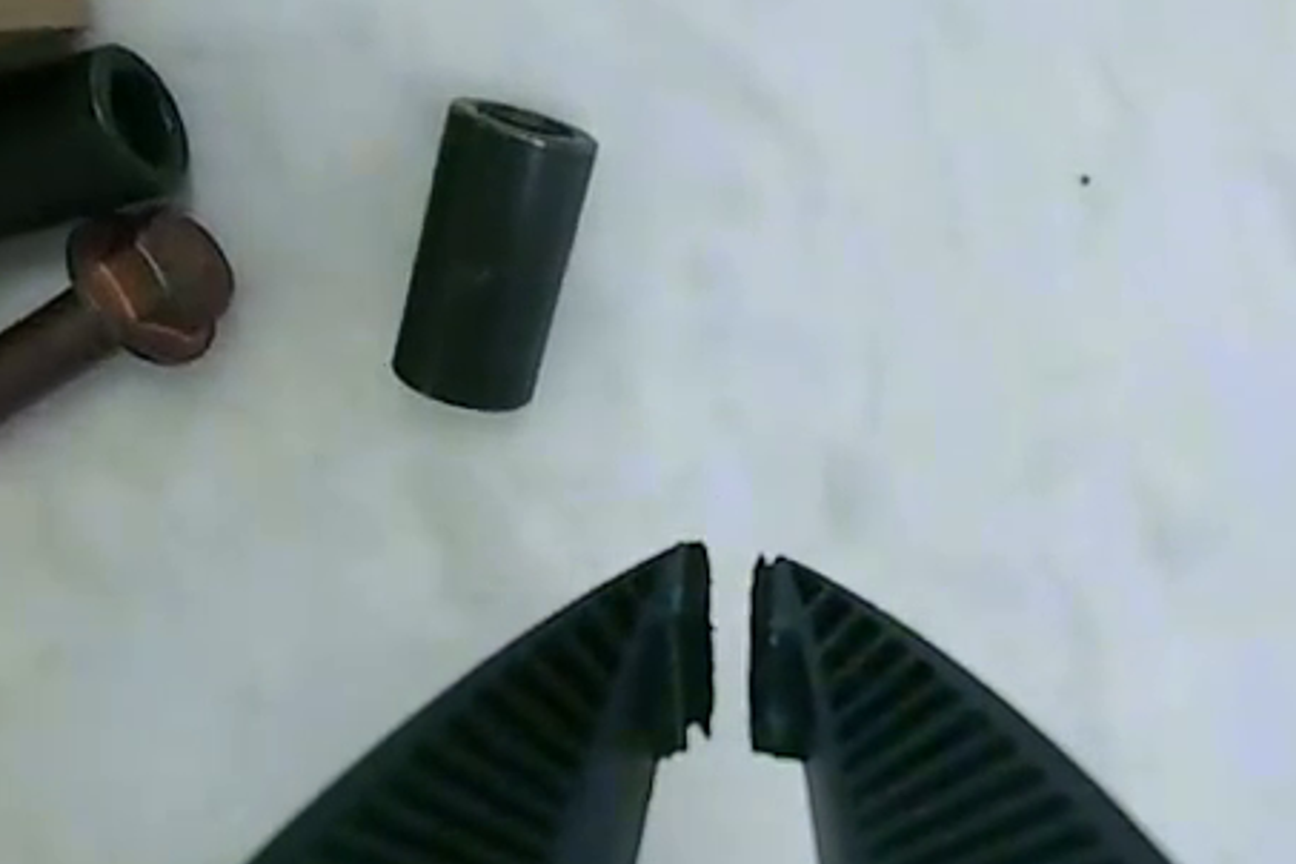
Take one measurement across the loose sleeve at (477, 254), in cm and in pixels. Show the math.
True size ~ 1.7 cm
Opposite edges: (421, 240), (566, 276)
Size in the image = sqrt((566 - 421)**2 + (276 - 240)**2) = 149 px
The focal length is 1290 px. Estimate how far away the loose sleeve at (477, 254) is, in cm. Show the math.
Distance = focal length * true size / size in the image = 1290 * 1.7 / 149 = 14.7 cm
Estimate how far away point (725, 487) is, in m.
0.17
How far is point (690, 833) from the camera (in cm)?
19.4
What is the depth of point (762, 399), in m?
0.17
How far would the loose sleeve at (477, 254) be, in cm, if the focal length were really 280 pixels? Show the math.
Distance = focal length * true size / size in the image = 280 * 1.7 / 149 = 3.2 cm
